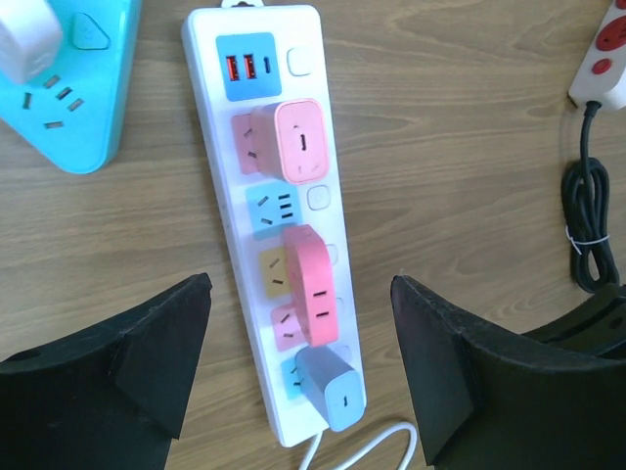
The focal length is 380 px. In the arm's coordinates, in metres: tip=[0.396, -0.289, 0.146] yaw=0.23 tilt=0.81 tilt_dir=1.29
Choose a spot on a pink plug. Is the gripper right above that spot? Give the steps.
Pink plug: at (309, 266)
Spot straight below the gripper: (233, 238)
Error right in the image ≈ 0.024 m
Error up in the image ≈ -0.007 m
Image right, in the arm's axes = (cos(yaw), sin(yaw)) = (cos(0.23), sin(0.23)) = (0.974, 0.228)
Image up, in the arm's axes = (-sin(yaw), cos(yaw)) = (-0.228, 0.974)
Move = error right * image right + error up * image up = 0.024 * (0.974, 0.228) + (-0.007) * (-0.228, 0.974) = (0.025, -0.001) m
New position = tip + move = (0.396, -0.289) + (0.025, -0.001) = (0.421, -0.290) m
Length of the move = sqrt(0.025^2 + (-0.001)^2) = 0.025 m
Lined up (within 0.02 m)? 0.025 >= 0.02, so no
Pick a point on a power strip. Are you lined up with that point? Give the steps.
Power strip: at (255, 58)
Spot straight below the gripper: (233, 238)
Error right in the image ≈ 0.015 m
Error up in the image ≈ 0.103 m
Image right, in the arm's axes = (cos(yaw), sin(yaw)) = (cos(0.23), sin(0.23)) = (0.974, 0.228)
Image up, in the arm's axes = (-sin(yaw), cos(yaw)) = (-0.228, 0.974)
Move = error right * image right + error up * image up = 0.015 * (0.974, 0.228) + 0.103 * (-0.228, 0.974) = (-0.009, 0.104) m
New position = tip + move = (0.396, -0.289) + (-0.009, 0.104) = (0.387, -0.185) m
Length of the move = sqrt((-0.009)^2 + 0.104^2) = 0.104 m
Lined up (within 0.02 m)? 0.104 >= 0.02, so no
